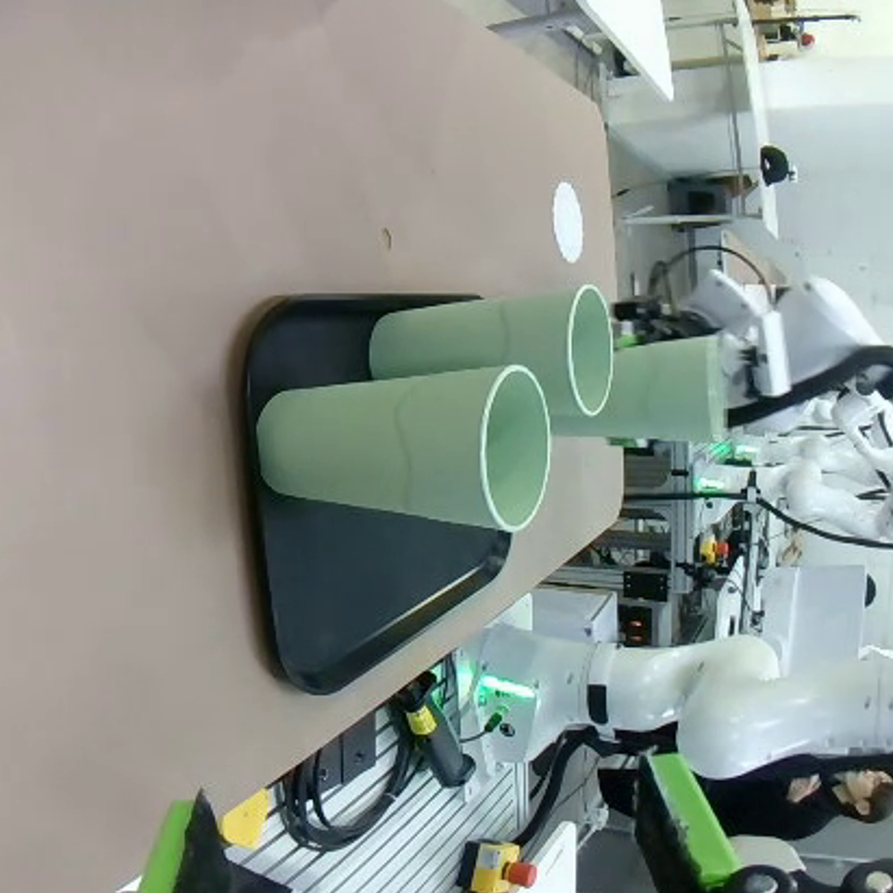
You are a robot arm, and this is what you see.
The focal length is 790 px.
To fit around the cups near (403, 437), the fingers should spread 7.2 centimetres.
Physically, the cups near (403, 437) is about 17.1 centimetres in length.
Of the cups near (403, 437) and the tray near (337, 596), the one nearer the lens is the cups.
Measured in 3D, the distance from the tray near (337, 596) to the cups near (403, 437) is 17.7 centimetres.
